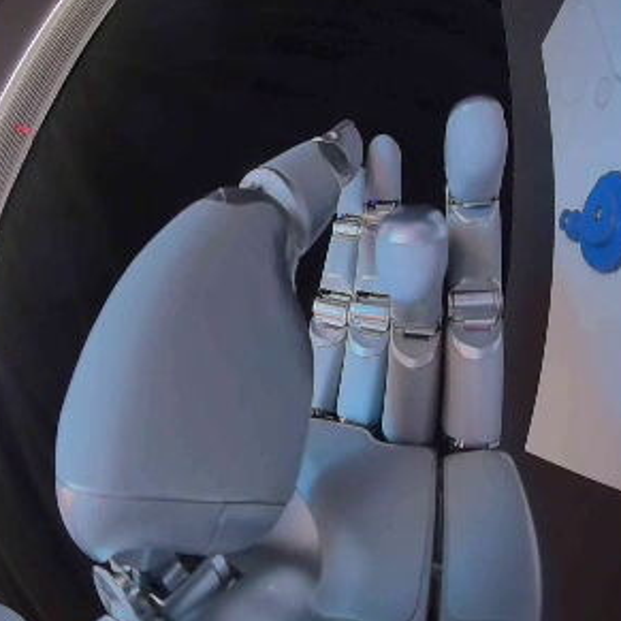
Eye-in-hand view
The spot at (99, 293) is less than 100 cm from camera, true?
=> yep
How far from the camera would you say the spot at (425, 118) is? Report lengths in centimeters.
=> 58.0 cm, roughly.
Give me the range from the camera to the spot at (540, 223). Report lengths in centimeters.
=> It's about 23.8 cm away.
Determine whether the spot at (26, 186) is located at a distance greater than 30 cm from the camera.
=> yep
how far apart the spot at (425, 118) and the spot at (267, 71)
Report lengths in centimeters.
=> approx 42.3 cm
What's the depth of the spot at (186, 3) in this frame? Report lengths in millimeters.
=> It's roughly 759 mm from the lens.
